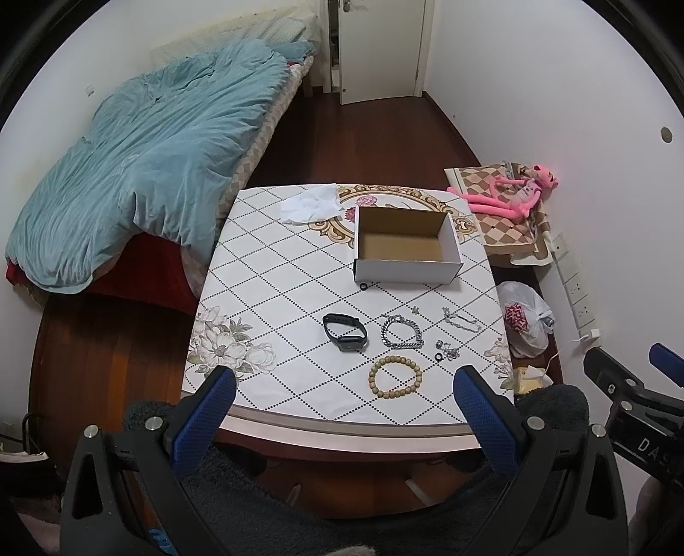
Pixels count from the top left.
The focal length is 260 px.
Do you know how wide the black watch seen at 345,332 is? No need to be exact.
7 cm
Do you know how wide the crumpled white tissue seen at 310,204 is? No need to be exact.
13 cm
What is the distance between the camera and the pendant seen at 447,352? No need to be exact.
40 cm
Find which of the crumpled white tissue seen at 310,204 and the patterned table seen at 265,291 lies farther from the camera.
the crumpled white tissue
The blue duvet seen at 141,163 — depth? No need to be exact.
41 cm
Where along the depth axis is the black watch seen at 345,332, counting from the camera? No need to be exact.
42 cm
